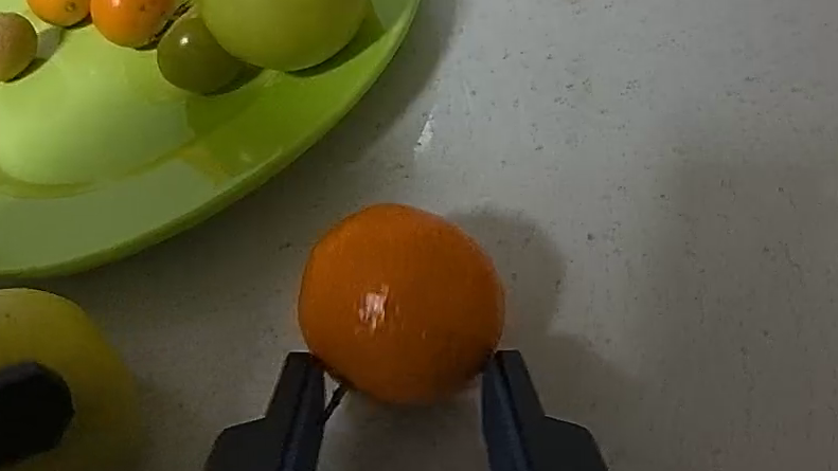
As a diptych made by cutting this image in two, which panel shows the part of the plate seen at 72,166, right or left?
Left
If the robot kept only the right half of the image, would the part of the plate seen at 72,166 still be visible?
No
